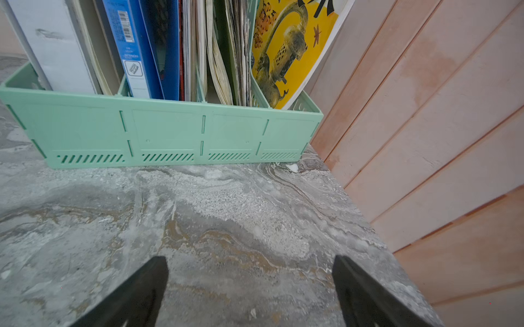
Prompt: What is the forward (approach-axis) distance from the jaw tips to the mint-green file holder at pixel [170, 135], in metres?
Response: I'd say 0.140 metres.

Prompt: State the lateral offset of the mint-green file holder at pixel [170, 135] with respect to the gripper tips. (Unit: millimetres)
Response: Roughly 96 millimetres left for the mint-green file holder at pixel [170, 135].

